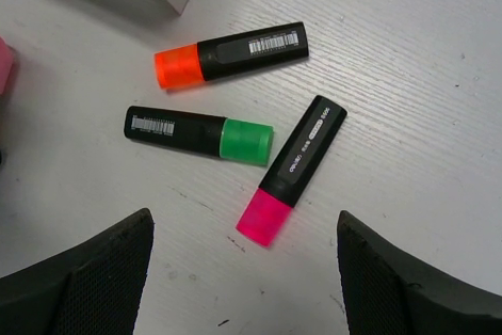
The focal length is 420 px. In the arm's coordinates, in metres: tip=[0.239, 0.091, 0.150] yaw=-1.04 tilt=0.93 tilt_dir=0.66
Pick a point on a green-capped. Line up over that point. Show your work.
Green-capped: at (245, 140)
Spot straight below the gripper: (283, 204)
Offset right in the image: about -0.024 m
Offset up in the image: about 0.042 m
Image right, in the arm's axes = (cos(yaw), sin(yaw)) = (cos(-1.04), sin(-1.04)) = (0.506, -0.862)
Image up, in the arm's axes = (-sin(yaw), cos(yaw)) = (0.862, 0.506)
Move = offset right * image right + offset up * image up = -0.024 * (0.506, -0.862) + 0.042 * (0.862, 0.506) = (0.024, 0.042) m
New position = tip + move = (0.239, 0.091) + (0.024, 0.042) = (0.263, 0.133) m
Length of the move = sqrt(0.024^2 + 0.042^2) = 0.048 m
Already lined up (within 0.02 m)? 0.048 >= 0.02, so no
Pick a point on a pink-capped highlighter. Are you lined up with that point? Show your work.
Pink-capped highlighter: at (284, 185)
Spot straight below the gripper: (283, 204)
Offset right in the image: about 0.000 m
Offset up in the image: about 0.013 m
Image right, in the arm's axes = (cos(yaw), sin(yaw)) = (cos(-1.04), sin(-1.04)) = (0.506, -0.862)
Image up, in the arm's axes = (-sin(yaw), cos(yaw)) = (0.862, 0.506)
Move = offset right * image right + offset up * image up = 0.000 * (0.506, -0.862) + 0.013 * (0.862, 0.506) = (0.011, 0.007) m
New position = tip + move = (0.239, 0.091) + (0.011, 0.007) = (0.250, 0.098) m
Length of the move = sqrt(0.011^2 + 0.007^2) = 0.013 m
Lined up (within 0.02 m)? 0.013 < 0.02, so yes
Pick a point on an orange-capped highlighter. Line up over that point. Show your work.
Orange-capped highlighter: at (191, 65)
Spot straight below the gripper: (283, 204)
Offset right in the image: about -0.062 m
Offset up in the image: about 0.092 m
Image right, in the arm's axes = (cos(yaw), sin(yaw)) = (cos(-1.04), sin(-1.04)) = (0.506, -0.862)
Image up, in the arm's axes = (-sin(yaw), cos(yaw)) = (0.862, 0.506)
Move = offset right * image right + offset up * image up = -0.062 * (0.506, -0.862) + 0.092 * (0.862, 0.506) = (0.048, 0.100) m
New position = tip + move = (0.239, 0.091) + (0.048, 0.100) = (0.287, 0.191) m
Length of the move = sqrt(0.048^2 + 0.100^2) = 0.111 m
Already lined up (within 0.02 m)? 0.111 >= 0.02, so no
